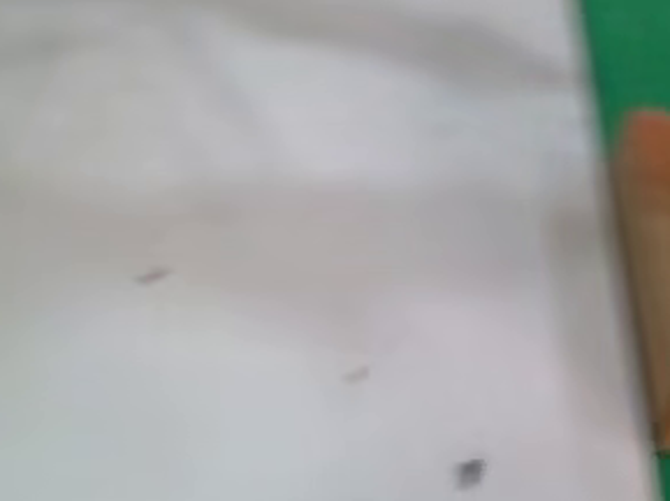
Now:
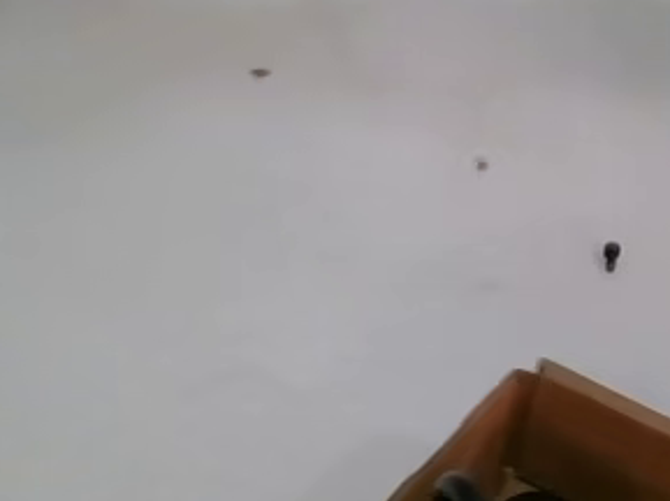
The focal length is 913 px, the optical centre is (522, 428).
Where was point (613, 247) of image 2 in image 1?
[475, 463]
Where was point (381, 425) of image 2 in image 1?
out of view
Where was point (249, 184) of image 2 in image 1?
[138, 402]
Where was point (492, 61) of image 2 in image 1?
[370, 263]
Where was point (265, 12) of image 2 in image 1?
[156, 210]
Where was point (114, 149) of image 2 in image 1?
[8, 365]
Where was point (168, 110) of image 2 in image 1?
[60, 320]
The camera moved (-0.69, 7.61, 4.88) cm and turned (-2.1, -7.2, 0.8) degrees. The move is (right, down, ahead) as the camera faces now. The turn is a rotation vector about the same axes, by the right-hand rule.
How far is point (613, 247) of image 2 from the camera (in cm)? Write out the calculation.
In image 1: (475, 463)
Lens distortion: small
With the camera's turn undone = (475, 463) rotated by (2.1, 7.2, -0.8) degrees = (590, 429)
Shift in y = 429 - 247 = 182 px
Pixels from centre = 429 - 428 = 1 px
Depth = (focal length * move down - pixels from centre * move ahead) / shift = (913 * 7.61 - 1 * 4.88) / 182 = (6947.93 - 4.88) / 182 = 6943.05 / 182 = 38.1 cm
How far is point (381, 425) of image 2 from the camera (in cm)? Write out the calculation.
In image 1: out of view, so can't triangulate
Depth by eye: about 31.2 cm
